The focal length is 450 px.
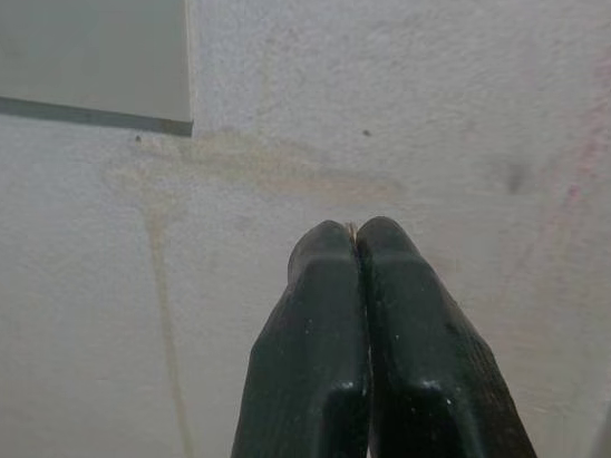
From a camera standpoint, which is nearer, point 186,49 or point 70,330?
point 186,49

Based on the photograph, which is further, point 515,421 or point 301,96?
point 301,96

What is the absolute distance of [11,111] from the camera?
0.890ft

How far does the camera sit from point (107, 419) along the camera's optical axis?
0.396 m

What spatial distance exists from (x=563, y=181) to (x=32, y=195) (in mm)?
316

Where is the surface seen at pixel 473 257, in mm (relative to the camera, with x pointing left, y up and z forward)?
(-91, -15, 242)

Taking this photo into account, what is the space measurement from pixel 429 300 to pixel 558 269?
0.200 m

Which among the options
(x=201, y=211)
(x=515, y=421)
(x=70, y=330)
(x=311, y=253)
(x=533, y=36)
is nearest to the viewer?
(x=515, y=421)

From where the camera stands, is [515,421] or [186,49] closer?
[515,421]

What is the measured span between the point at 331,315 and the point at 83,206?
272mm

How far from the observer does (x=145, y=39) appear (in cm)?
22.9

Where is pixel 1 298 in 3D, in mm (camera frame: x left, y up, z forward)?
(237, -54, 356)

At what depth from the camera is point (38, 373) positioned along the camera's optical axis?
0.390 m

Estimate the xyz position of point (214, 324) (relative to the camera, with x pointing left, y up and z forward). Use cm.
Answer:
(6.2, -6.5, 31.2)

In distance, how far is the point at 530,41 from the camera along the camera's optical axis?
0.623 ft

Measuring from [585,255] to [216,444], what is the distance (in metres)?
0.306

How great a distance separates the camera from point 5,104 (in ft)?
0.885

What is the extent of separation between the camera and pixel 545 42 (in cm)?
18.8

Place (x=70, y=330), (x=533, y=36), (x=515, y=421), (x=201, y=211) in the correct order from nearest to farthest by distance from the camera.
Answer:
(x=515, y=421) < (x=533, y=36) < (x=201, y=211) < (x=70, y=330)

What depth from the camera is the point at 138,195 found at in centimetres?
27.7

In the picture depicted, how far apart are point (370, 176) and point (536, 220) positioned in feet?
0.283

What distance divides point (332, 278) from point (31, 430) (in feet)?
1.583

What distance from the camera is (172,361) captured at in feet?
1.117
